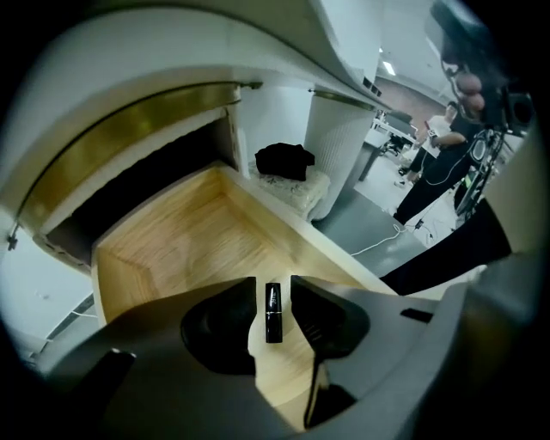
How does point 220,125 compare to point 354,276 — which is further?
point 220,125

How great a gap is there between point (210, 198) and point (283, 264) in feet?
0.491

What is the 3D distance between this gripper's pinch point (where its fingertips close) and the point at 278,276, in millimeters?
73

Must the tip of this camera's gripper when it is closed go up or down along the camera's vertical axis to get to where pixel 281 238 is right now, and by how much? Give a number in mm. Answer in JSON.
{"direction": "up", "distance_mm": 29}

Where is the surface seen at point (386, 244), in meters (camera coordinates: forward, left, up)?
(0.788, -0.848, -0.207)

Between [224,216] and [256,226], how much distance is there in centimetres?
7.5

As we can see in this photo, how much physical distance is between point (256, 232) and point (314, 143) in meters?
0.505

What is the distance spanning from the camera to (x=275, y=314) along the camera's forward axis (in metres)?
0.134

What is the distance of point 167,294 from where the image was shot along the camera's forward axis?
14.3cm

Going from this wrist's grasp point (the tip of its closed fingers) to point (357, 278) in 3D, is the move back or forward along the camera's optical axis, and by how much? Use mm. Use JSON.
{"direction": "back", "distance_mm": 22}

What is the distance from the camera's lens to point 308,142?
1.734 feet

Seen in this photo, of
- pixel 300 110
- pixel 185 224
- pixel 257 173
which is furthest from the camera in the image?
pixel 300 110

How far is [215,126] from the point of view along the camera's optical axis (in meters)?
0.146

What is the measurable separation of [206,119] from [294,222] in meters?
0.128

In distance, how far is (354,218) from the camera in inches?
36.11

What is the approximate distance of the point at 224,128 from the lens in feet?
0.443

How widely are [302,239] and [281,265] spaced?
3.55 inches

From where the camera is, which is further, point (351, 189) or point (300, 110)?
point (351, 189)

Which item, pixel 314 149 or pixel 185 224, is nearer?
pixel 185 224

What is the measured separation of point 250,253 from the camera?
19.2 centimetres

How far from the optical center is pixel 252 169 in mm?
506

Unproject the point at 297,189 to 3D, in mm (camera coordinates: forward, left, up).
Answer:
(444, -83, 97)

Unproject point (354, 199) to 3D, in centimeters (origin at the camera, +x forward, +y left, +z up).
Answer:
(103.7, -71.4, 15.4)

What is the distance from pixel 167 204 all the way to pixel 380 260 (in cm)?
109.9

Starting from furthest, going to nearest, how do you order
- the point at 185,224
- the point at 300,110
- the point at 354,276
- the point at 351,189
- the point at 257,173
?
the point at 351,189 > the point at 300,110 > the point at 257,173 > the point at 185,224 > the point at 354,276

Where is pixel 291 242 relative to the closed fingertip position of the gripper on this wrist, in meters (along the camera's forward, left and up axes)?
(0.022, -0.010, 0.027)

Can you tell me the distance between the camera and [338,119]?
37.7 cm
